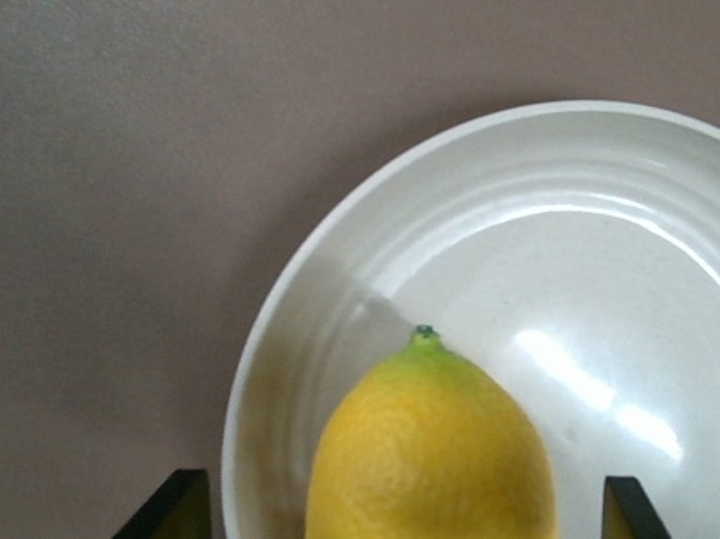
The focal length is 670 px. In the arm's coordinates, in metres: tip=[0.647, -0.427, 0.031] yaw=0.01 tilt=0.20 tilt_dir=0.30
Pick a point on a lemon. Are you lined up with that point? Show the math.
Lemon: pixel (431, 501)
Going straight down, the gripper lands at: (407, 507)
Gap right in the image: about 0.002 m
Gap up in the image: about 0.012 m
Image right, in the arm's axes = (cos(yaw), sin(yaw)) = (cos(0.01), sin(0.01)) = (1.000, 0.010)
Image up, in the arm's axes = (-sin(yaw), cos(yaw)) = (-0.010, 1.000)
Move = gap right * image right + gap up * image up = 0.002 * (1.000, 0.010) + 0.012 * (-0.010, 1.000) = (0.002, 0.012) m
Target = tip + move = (0.647, -0.427) + (0.002, 0.012) = (0.649, -0.415) m
Distance to move = sqrt(0.002^2 + 0.012^2) = 0.012 m
Lined up (within 0.02 m)? 0.012 < 0.02, so yes
